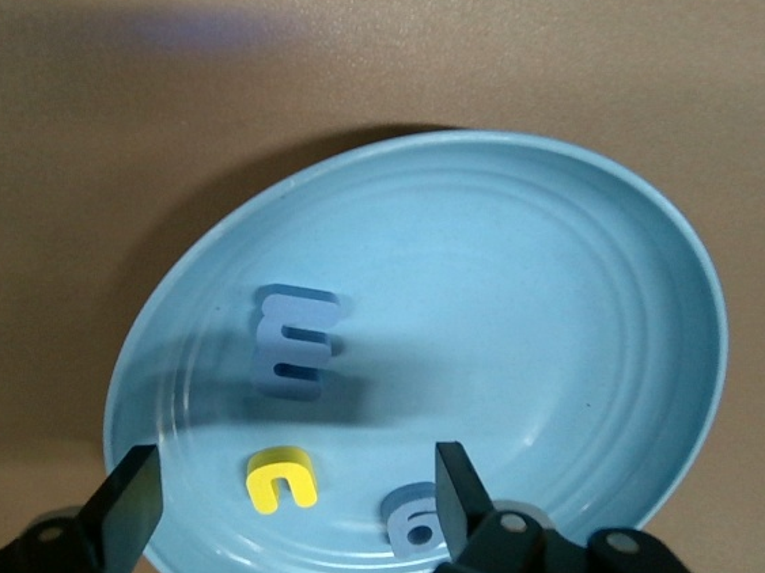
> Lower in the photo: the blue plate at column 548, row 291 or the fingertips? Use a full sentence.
In the photo, the fingertips appear lower than the blue plate at column 548, row 291.
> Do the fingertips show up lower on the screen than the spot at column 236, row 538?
No.
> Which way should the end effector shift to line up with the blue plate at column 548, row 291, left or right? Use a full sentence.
The blue plate lies to the gripper's right.
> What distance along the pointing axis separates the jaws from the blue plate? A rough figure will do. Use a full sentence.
For the fingertips to be even with the blue plate, the arm must advance 16 millimeters.
